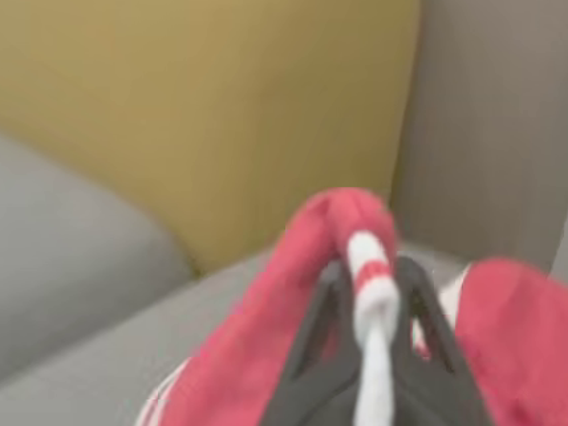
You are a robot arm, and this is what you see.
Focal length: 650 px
Any idea how far point (485, 161) is from point (567, 422) in centimetres? Format: JSON
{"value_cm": 48.7}
I'd like to know which is nearer the camera: point (567, 422) or point (55, 272). Format: JSON
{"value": "point (567, 422)"}
Who's closer to the camera, point (485, 161) or point (41, 358)? Format: JSON
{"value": "point (41, 358)"}
Does point (17, 345) appear closer to the camera than point (487, 53) in this picture? Format: JSON
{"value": true}
Tell me the distance from the camera to point (43, 347). Report lengths in centimetres. Format: JSON
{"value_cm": 53.7}
Report the point-to-point distance between point (55, 272) and point (487, 53). Report lengths in centimetres. Format: JSON
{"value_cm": 52.8}
